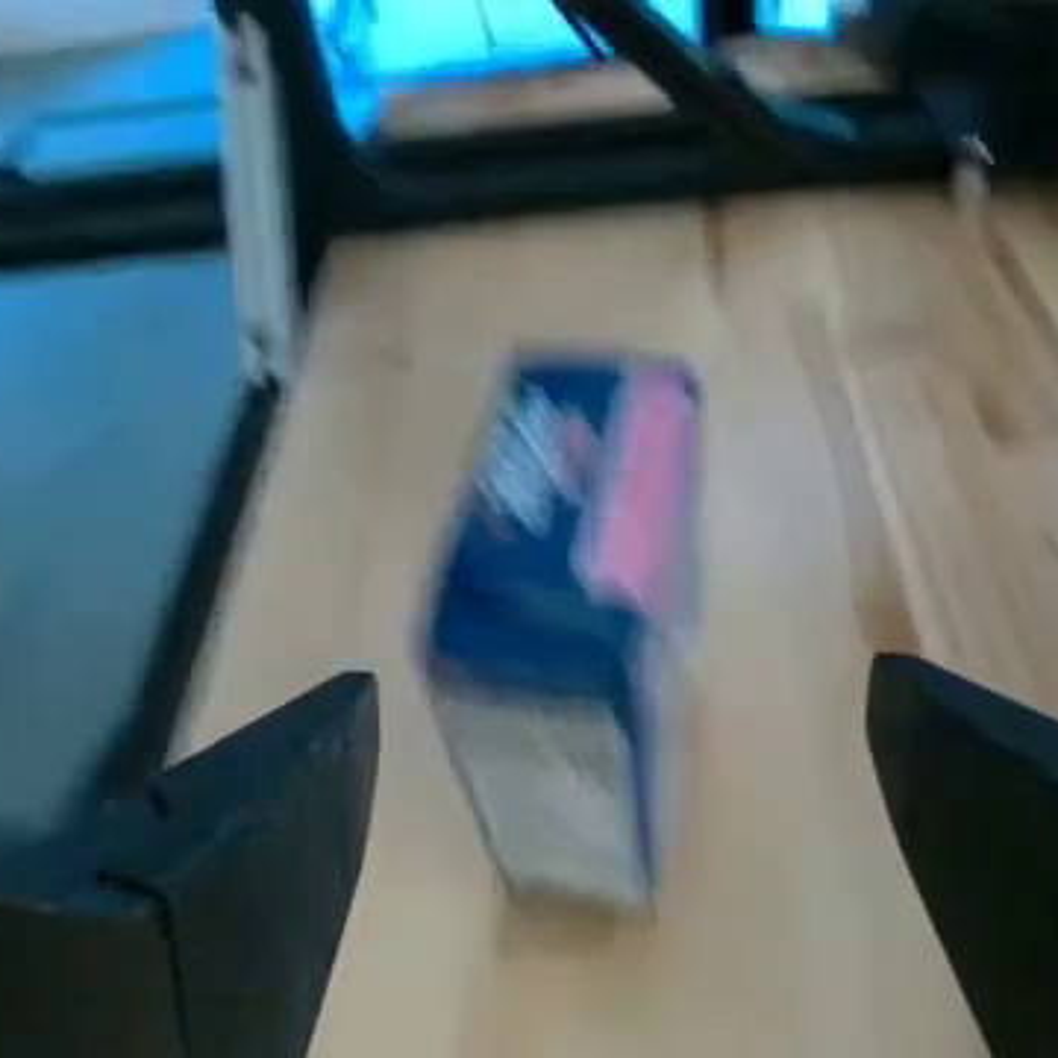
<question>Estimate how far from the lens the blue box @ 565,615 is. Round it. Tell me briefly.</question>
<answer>The distance between the lens and the blue box @ 565,615 is 16 centimetres.</answer>
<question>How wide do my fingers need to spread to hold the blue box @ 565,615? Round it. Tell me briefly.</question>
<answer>Side to side, the width of the blue box @ 565,615 is about 4 centimetres.</answer>
